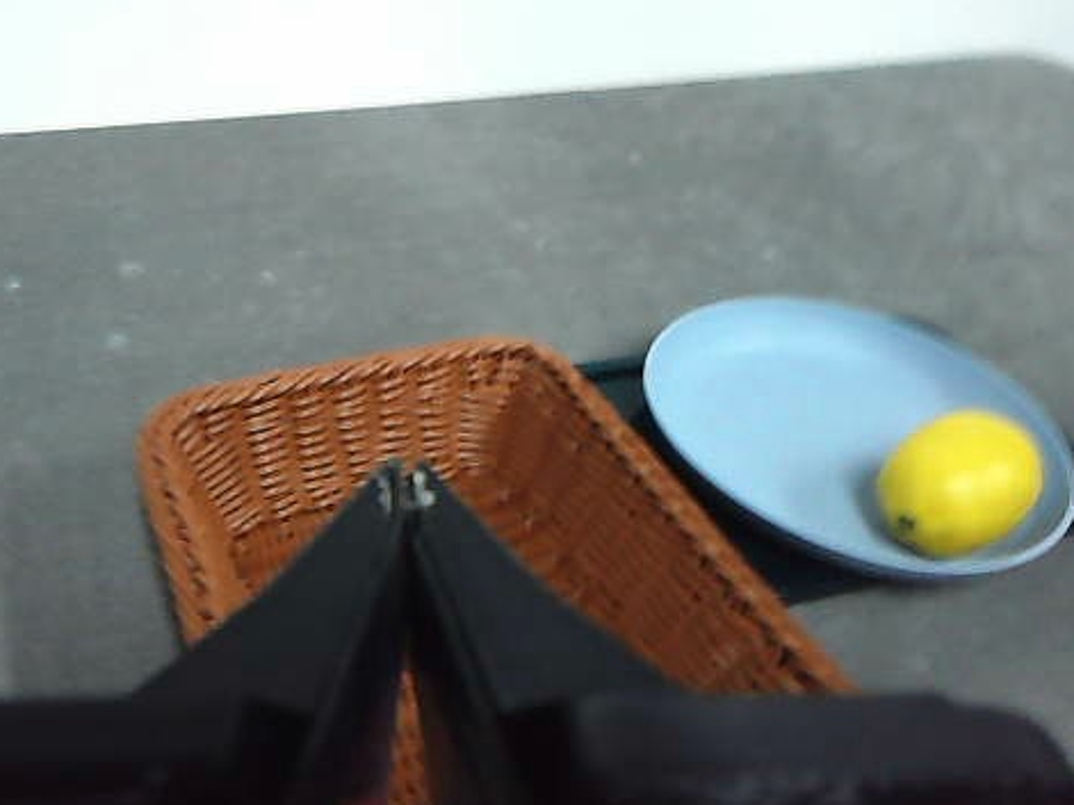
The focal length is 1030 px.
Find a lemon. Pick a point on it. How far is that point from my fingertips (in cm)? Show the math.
Where the fingertips would meet: at (404, 497), depth ~ 13.3 cm
Lemon: at (963, 480), depth ~ 45.6 cm
Forward = object depth - fingertip depth = 45.6 - 13.3 = 32.3 cm
Right of the fingertips ~ 24.4 cm
Down from the fingertips ~ 5.7 cm
Straight-line distance = sqrt(forward**2 + right**2 + down**2) = sqrt(32.3**2 + 24.4**2 + 5.7**2) = 40.9 cm
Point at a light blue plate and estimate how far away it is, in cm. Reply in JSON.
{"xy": [785, 400], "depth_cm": 55.7}
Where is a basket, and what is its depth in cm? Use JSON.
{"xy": [254, 459], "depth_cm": 43.9}
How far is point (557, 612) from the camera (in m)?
0.09
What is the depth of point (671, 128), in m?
0.85
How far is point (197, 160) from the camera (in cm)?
72.7
